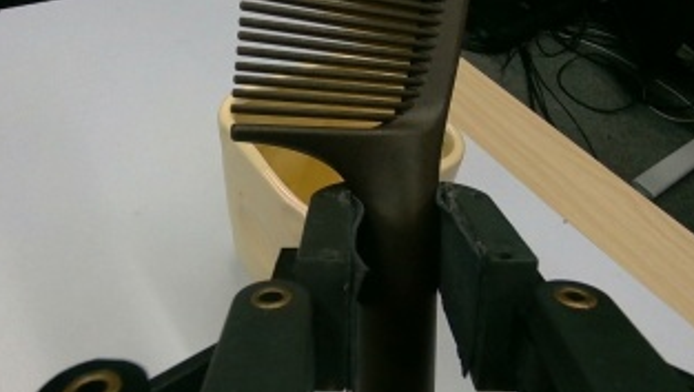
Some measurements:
If I'm looking through this camera, how far away is the surface at (207, 218)? Give it in centimeters. Just the number.
29.1
How far away from the viewer does the surface at (143, 54) sit? Give it in centimeters. Just the number.
38.4
Which one is closer to the lens, the surface at (566, 222) or the cup @ (258, 196), in this image?
cup @ (258, 196)
Estimate how far from the lens the surface at (169, 324) is. Give it in centimeters. Just the number.
24.8
Give me the depth of the surface at (559, 173). Give it in centimeters. Just the number.
37.7
Need depth of the surface at (92, 12) from the camera. Give it in centimeters. Just the number.
41.1
depth of the surface at (80, 56)
Give it in centimeters. Just the number.
37.4
Please compute the straight-line distance between the surface at (566, 222) and the cup @ (258, 196). Give it in centimeters. Just the number.
22.4
